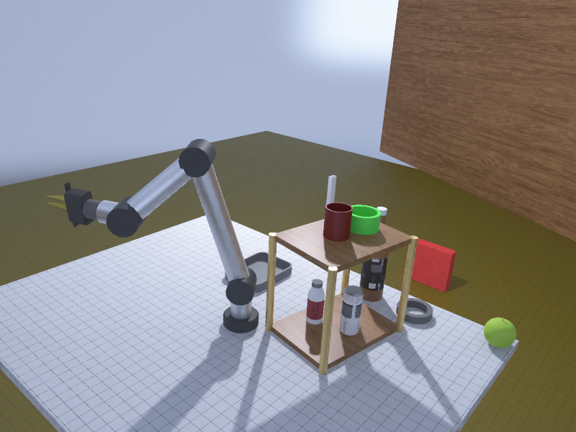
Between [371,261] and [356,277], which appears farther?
[356,277]

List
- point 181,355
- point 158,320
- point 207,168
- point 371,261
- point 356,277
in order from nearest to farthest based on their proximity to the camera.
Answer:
point 207,168, point 181,355, point 158,320, point 371,261, point 356,277

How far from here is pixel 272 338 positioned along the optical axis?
4.477 feet

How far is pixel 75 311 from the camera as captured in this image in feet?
4.708

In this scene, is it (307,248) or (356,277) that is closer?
(307,248)

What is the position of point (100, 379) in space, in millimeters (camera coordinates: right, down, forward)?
(-447, 389, 1186)

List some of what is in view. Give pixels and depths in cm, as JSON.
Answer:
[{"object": "mug", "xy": [338, 222], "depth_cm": 124.8}, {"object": "can", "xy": [351, 310], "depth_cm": 133.1}, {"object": "bottle", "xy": [315, 302], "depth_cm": 138.1}]

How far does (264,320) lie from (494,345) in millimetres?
642

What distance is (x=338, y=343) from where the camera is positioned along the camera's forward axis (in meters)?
1.333

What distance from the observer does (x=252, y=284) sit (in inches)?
52.81

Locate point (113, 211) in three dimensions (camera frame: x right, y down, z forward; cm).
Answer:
(-41.4, -1.1, 117.9)

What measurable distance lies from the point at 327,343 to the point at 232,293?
29.7 centimetres

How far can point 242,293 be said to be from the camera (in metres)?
1.335

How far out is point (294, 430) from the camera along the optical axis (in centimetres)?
107.3

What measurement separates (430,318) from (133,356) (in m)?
0.847

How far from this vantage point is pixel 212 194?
1.245 m

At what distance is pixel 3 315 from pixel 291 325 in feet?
2.656

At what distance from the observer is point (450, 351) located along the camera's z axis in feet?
4.447
